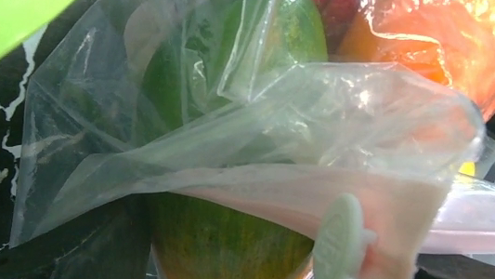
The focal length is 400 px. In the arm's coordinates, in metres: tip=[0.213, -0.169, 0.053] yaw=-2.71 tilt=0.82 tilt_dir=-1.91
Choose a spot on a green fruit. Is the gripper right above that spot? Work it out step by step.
Green fruit: at (231, 257)
Going straight down, the gripper lands at: (179, 156)
Error right in the picture ≈ -0.023 m, after correcting for the viewing angle (in raw pixels, the point is right of the landing spot)
Error up in the picture ≈ -0.004 m
Picture right, in the arm's axes = (cos(yaw), sin(yaw)) = (cos(-2.71), sin(-2.71)) = (-0.908, -0.418)
Picture up, in the arm's axes = (-sin(yaw), cos(yaw)) = (0.418, -0.908)
Move = error right × picture right + error up × picture up = -0.023 × (-0.908, -0.418) + (-0.004) × (0.418, -0.908) = (0.019, 0.013) m
Goal = tip + move = (0.213, -0.169) + (0.019, 0.013) = (0.232, -0.156) m
Distance to move = √(0.019² + 0.013²) = 0.023 m
Lined up (within 0.02 m)? 0.023 ≥ 0.02, so no
